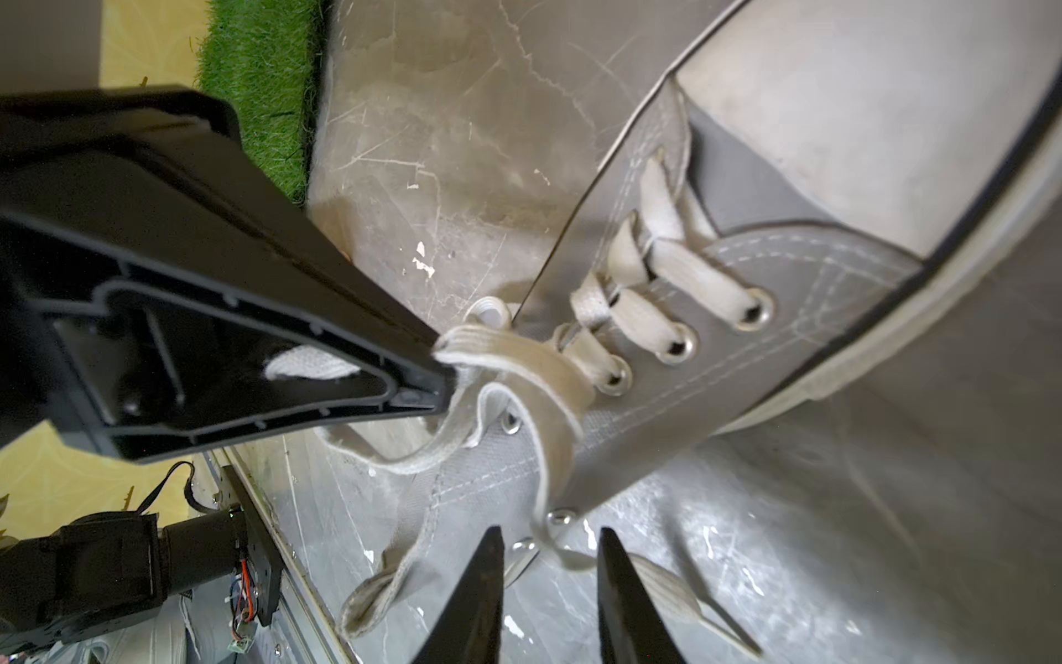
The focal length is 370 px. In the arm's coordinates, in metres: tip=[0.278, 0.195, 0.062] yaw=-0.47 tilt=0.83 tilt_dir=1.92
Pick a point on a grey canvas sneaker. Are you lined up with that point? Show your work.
Grey canvas sneaker: pixel (831, 169)
Where the gripper would land if it went straight down: (639, 487)
Offset right in the image ≈ 0.061 m
Offset up in the image ≈ 0.079 m
Image right, in the arm's axes = (cos(yaw), sin(yaw)) = (cos(-0.47), sin(-0.47)) = (0.892, -0.453)
Image up, in the arm's axes = (-sin(yaw), cos(yaw)) = (0.453, 0.892)
Move = offset right · image right + offset up · image up = 0.061 · (0.892, -0.453) + 0.079 · (0.453, 0.892) = (0.090, 0.043) m
Target = tip + move = (0.278, 0.195) + (0.090, 0.043) = (0.368, 0.238) m
Length of the move = √(0.090² + 0.043²) = 0.100 m
Lined up (within 0.02 m)? 0.100 ≥ 0.02, so no
